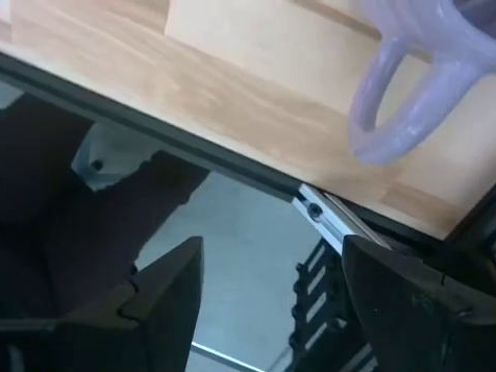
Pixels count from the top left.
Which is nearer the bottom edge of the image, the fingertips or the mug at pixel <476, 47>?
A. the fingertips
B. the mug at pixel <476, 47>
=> A. the fingertips
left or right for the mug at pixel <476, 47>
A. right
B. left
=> A. right
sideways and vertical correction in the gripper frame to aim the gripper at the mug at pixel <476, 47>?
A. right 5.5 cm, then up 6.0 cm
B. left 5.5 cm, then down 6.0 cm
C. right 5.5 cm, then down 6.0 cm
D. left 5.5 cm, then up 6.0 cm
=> A. right 5.5 cm, then up 6.0 cm
